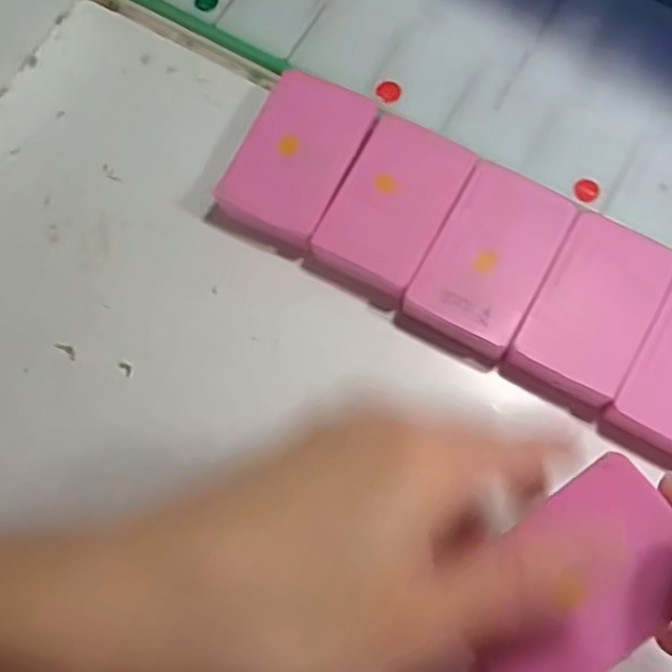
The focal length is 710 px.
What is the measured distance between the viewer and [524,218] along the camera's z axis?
0.906 ft

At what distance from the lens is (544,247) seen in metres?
0.27

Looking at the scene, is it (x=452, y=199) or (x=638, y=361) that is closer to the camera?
(x=638, y=361)

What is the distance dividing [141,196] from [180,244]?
0.03 metres

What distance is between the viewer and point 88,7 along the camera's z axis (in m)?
0.34

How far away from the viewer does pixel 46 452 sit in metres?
0.28

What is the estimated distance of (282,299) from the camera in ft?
0.97

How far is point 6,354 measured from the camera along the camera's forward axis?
0.963 ft

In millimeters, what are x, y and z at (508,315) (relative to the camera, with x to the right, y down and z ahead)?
(66, -8, 265)

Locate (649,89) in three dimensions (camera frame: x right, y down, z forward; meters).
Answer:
(0.138, -0.109, 0.301)

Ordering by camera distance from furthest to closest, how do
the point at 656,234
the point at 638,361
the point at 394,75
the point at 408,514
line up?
the point at 394,75
the point at 656,234
the point at 638,361
the point at 408,514

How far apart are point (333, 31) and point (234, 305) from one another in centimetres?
13.5

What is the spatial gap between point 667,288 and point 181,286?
19.4 cm

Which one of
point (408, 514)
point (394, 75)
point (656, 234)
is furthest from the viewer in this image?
point (394, 75)

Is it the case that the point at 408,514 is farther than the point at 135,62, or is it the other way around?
the point at 135,62

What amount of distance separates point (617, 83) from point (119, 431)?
25.6 centimetres

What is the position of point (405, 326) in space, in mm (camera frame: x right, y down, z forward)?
(29, -4, 285)

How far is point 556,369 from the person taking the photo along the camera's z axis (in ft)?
0.85

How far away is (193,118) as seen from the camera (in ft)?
1.05

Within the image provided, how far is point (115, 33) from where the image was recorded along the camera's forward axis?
1.117 feet

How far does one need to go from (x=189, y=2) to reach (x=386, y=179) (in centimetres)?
13.5

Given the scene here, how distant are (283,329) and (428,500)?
143mm

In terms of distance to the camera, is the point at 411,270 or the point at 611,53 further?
the point at 611,53
